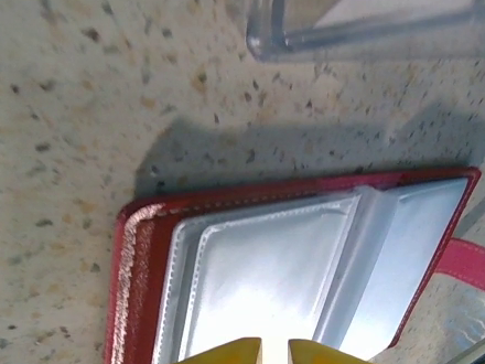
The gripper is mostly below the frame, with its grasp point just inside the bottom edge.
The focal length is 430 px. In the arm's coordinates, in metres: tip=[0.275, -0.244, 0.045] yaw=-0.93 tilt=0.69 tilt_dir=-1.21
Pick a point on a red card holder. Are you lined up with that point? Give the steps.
Red card holder: at (148, 221)
Spot straight below the gripper: (211, 289)
Offset right in the picture ≈ -0.010 m
Offset up in the picture ≈ 0.026 m
Picture right, in the arm's axes = (cos(yaw), sin(yaw)) = (cos(-0.93), sin(-0.93)) = (0.598, -0.802)
Picture up, in the arm's axes = (-sin(yaw), cos(yaw)) = (0.802, 0.598)
Move = offset right × picture right + offset up × picture up = -0.010 × (0.598, -0.802) + 0.026 × (0.802, 0.598) = (0.015, 0.024) m
New position = tip + move = (0.275, -0.244) + (0.015, 0.024) = (0.290, -0.220) m
Distance to move = √(0.015² + 0.024²) = 0.028 m
Lined up (within 0.02 m)? 0.028 ≥ 0.02, so no
